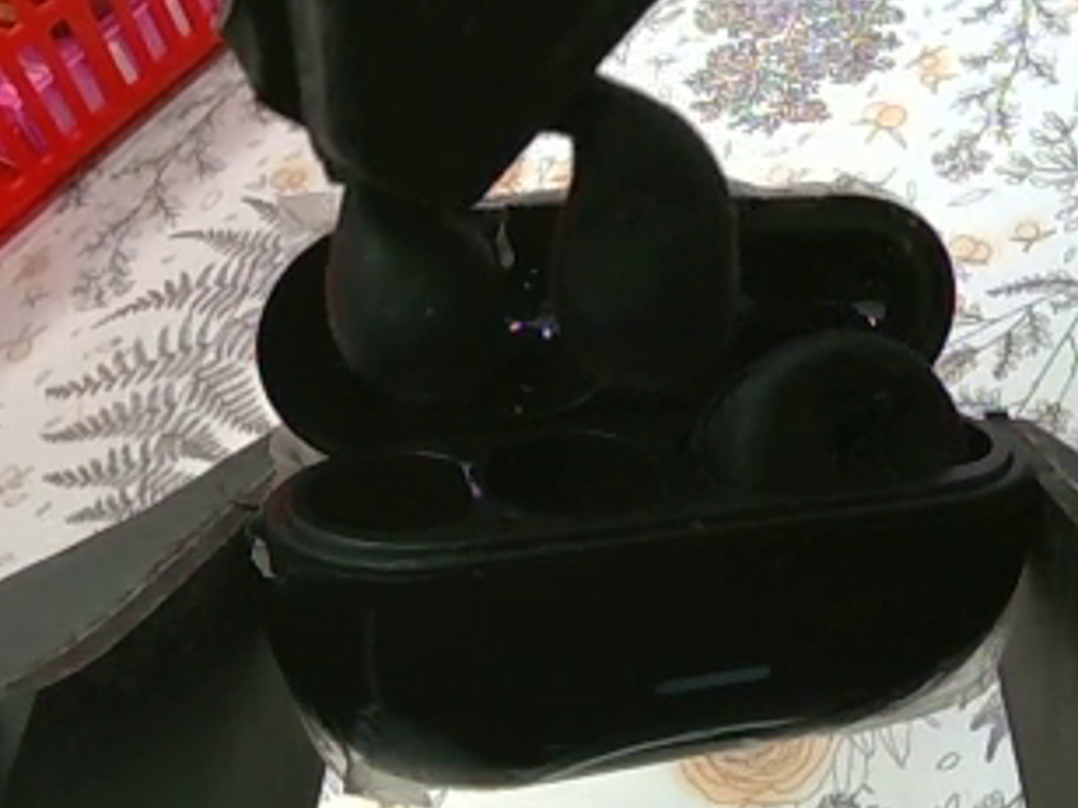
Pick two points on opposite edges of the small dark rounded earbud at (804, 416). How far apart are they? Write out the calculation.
Actual size ≈ 2.3 cm
Edge pixels: (698, 430), (948, 399)
Apparent size = √((948 - 698)² + (430 - 399)²) = 252 px
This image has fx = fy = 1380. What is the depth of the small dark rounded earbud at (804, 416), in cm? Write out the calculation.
Depth = focal length × actual size / apparent size = 1380 × 2.3 / 252 = 12.6 cm
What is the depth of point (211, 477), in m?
0.12
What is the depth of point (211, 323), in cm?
45.5
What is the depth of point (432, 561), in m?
0.10
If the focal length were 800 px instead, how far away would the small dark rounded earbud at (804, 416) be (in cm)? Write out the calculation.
Depth = focal length × actual size / apparent size = 800 × 2.3 / 252 = 7.3 cm
